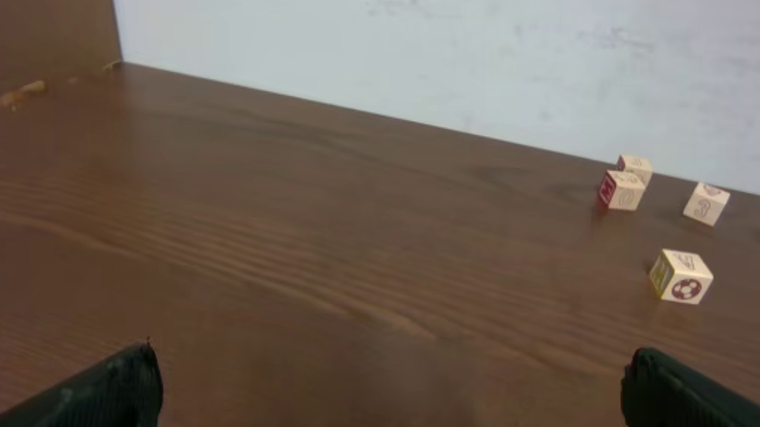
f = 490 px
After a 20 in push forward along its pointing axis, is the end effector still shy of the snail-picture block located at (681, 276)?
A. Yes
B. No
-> B
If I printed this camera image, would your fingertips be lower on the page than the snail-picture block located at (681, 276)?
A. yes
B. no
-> A
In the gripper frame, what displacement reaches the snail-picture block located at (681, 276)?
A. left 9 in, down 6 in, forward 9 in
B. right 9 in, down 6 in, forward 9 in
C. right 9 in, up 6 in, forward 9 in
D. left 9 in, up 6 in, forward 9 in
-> B
